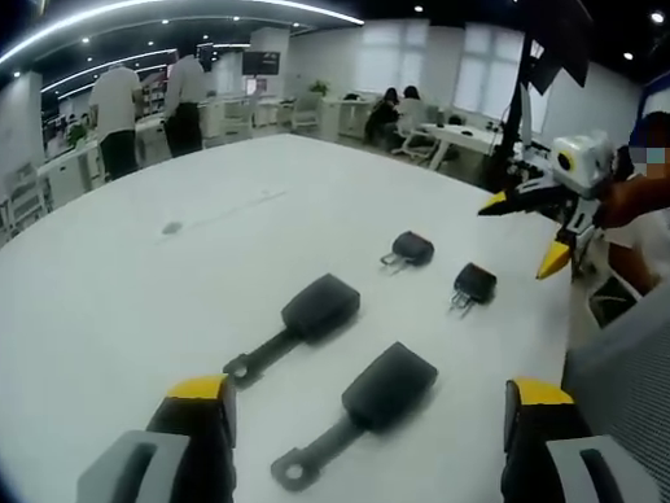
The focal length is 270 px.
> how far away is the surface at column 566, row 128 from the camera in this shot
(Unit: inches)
It's 100.8 inches away.
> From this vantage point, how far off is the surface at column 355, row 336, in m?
About 0.273 metres.
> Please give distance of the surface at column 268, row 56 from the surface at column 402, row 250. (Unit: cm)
Somewhere around 403.8 centimetres.
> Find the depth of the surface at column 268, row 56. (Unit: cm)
Looks like 311.2 centimetres.
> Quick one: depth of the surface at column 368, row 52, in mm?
Looks like 4410 millimetres.
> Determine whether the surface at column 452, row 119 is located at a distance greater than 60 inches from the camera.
yes
